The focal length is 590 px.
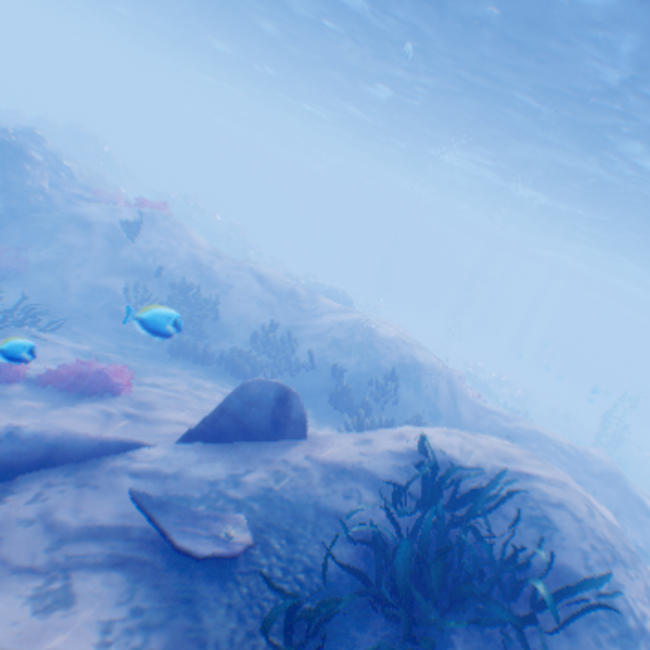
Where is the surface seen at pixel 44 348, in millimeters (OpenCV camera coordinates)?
(-6220, 505, 13823)

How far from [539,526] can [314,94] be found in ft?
116

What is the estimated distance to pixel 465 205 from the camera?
179ft

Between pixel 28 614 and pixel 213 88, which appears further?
pixel 213 88

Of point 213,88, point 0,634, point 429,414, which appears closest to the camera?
point 0,634

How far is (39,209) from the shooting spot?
19.7 meters

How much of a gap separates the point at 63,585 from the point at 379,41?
22.2 m

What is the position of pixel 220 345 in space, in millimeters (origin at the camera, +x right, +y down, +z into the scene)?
(-2902, 545, 17134)

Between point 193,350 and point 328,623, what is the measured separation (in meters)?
11.2

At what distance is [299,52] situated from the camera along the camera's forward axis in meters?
29.8

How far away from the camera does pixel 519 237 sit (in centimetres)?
5856

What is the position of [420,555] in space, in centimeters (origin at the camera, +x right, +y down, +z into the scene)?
(107, 252, 644)

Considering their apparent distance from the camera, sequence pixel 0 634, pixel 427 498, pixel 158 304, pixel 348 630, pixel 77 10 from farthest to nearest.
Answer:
pixel 77 10
pixel 158 304
pixel 427 498
pixel 348 630
pixel 0 634

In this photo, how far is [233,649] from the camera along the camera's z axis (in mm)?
5358

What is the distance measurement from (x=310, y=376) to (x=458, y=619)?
10618 mm

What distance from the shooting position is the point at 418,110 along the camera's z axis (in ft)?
98.0

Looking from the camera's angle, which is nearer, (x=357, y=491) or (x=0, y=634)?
(x=0, y=634)

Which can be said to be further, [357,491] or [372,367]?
[372,367]

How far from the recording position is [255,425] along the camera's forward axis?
8786 millimetres

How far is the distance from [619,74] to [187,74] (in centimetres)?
4781

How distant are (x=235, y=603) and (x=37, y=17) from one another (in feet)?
254

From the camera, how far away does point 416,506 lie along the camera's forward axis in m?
7.33

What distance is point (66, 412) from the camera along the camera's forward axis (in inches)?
376
